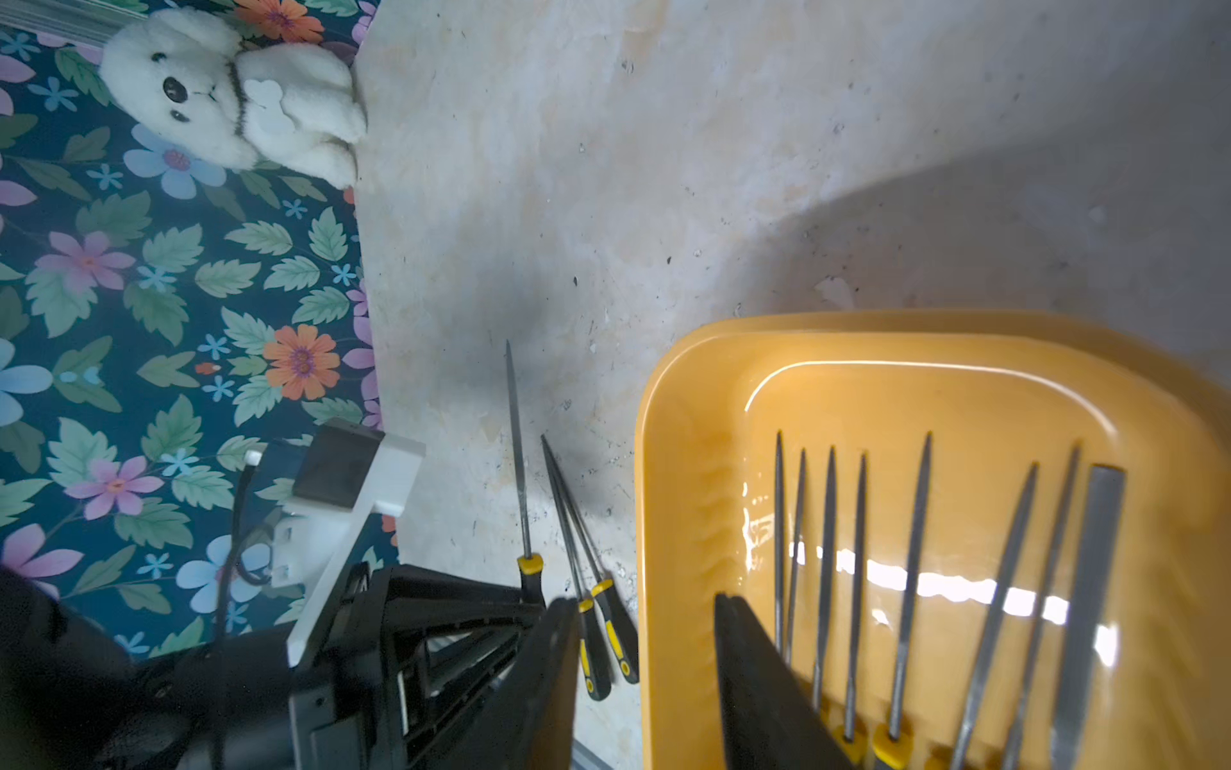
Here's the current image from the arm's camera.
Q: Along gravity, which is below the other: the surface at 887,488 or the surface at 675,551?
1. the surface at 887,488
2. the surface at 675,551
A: 1
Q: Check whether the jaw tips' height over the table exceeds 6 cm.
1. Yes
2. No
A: 1
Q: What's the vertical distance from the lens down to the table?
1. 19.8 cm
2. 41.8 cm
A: 1
